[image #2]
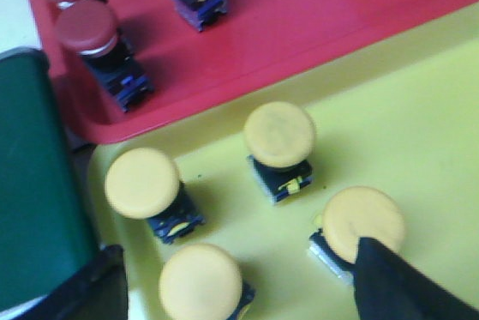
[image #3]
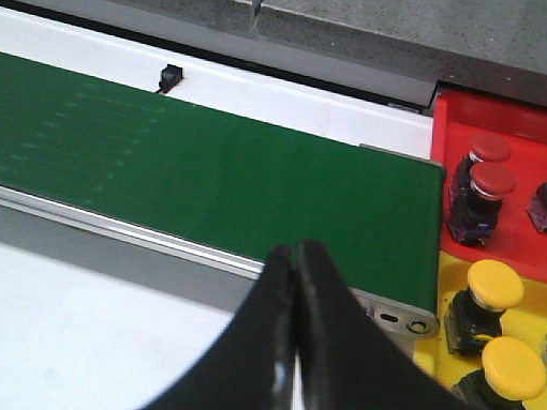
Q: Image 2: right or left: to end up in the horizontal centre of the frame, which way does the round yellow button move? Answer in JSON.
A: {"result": "right"}
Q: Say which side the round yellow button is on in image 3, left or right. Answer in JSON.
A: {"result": "right"}
